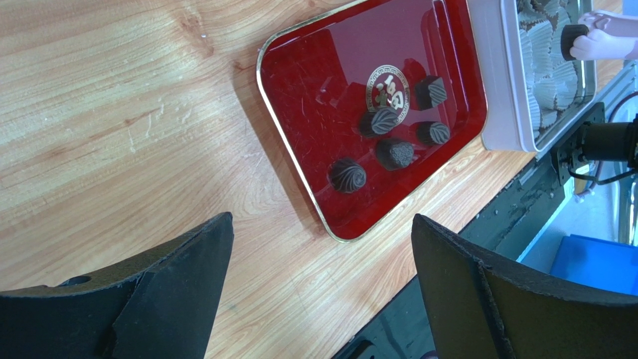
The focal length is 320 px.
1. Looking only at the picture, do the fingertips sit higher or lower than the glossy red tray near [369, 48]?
Lower
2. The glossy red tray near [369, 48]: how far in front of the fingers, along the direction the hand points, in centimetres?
About 18.3 cm
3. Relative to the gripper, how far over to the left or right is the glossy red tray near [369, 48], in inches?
1.5 in to the right
